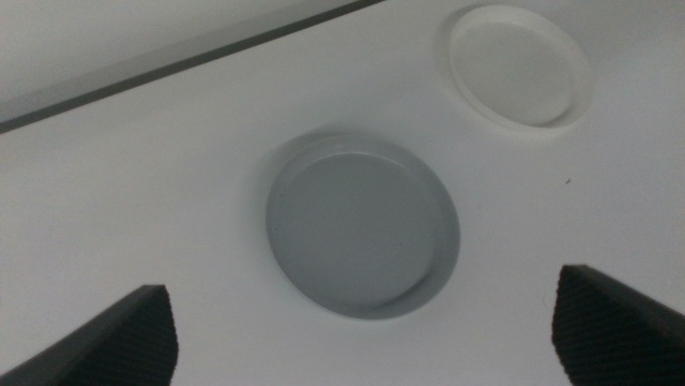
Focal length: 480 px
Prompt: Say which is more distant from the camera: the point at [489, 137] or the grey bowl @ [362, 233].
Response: The point at [489, 137].

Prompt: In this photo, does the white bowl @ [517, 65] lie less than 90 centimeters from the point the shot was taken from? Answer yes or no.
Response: Yes.

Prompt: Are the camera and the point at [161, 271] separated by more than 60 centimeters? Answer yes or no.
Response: No.

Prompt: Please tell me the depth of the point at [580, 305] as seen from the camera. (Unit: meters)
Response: 0.106 meters.

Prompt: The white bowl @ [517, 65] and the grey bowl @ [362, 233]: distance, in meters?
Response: 0.317 meters.

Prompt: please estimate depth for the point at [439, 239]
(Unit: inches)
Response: 18.4 inches.

